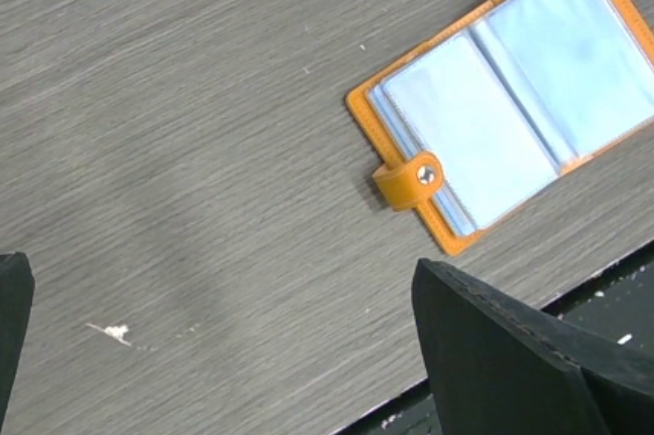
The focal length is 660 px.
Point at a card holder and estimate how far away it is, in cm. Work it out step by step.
Location: (530, 86)
Endpoints: (381, 187), (639, 15)
Size in the image = sqrt((639 - 381)^2 + (187 - 15)^2) = 310 px
Real size ≈ 16.2 cm
Depth = focal length * real size / size in the image = 660 * 16.2 / 310 = 34.5 cm
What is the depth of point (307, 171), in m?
0.346
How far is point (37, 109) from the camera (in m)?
0.328
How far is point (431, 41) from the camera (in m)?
0.359
